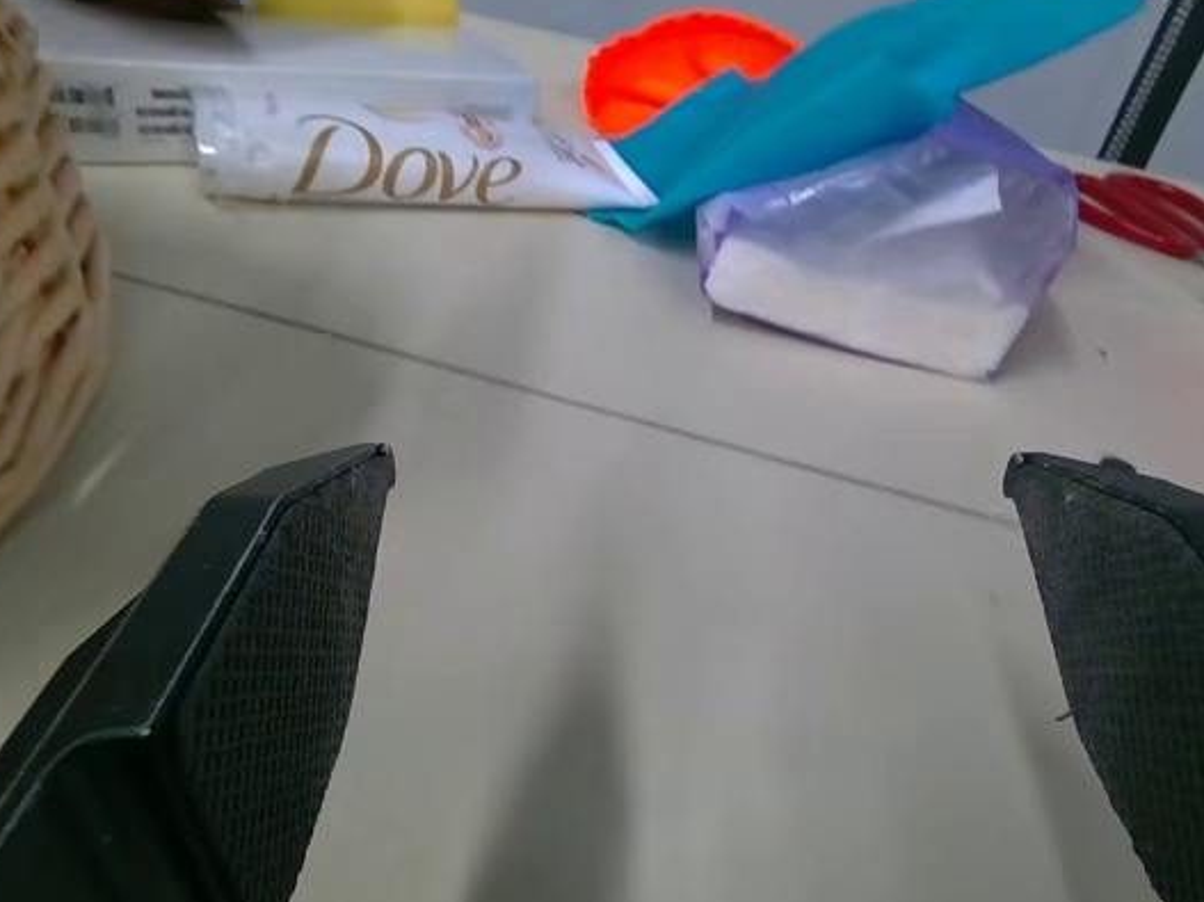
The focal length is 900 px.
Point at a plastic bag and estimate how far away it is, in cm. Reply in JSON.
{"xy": [896, 252], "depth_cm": 25.7}
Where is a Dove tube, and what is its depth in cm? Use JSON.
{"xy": [407, 160], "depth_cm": 30.0}
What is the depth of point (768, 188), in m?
0.262
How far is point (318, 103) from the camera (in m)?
0.307
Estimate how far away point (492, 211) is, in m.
0.317
